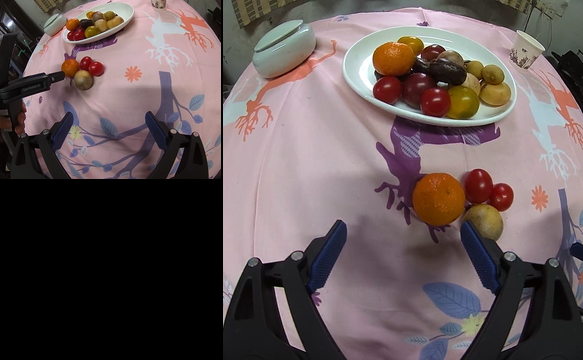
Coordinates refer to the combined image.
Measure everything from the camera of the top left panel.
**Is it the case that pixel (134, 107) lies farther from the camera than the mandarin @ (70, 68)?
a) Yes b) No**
b

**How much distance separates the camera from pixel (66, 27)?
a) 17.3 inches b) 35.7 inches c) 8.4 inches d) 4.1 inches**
c

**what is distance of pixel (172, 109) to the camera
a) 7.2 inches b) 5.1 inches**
b

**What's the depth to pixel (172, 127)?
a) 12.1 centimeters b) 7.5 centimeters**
a

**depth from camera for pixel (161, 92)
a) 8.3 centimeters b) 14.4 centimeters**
b

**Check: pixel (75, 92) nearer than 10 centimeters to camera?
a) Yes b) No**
b

